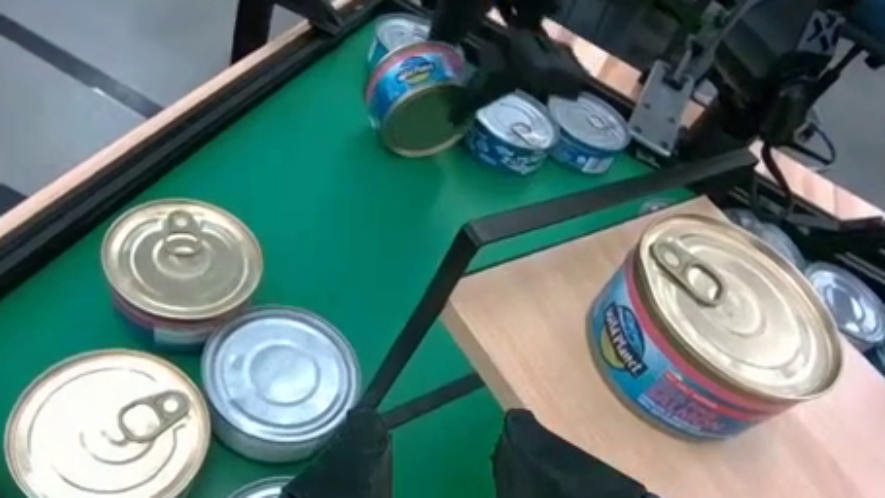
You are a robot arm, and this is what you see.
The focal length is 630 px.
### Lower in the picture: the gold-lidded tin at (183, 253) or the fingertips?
In the picture, the fingertips appear lower than the gold-lidded tin at (183, 253).

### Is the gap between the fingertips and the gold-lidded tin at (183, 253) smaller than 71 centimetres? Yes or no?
yes

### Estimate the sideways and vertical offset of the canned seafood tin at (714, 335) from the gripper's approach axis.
Move the gripper 0.109 metres right and 0.021 metres down.

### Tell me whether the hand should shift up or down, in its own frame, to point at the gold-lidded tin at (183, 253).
In the gripper frame, pointing straight at the gold-lidded tin at (183, 253) requires the gripper to move down.

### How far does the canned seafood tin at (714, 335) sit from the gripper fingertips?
The gap is 0.160 metres.

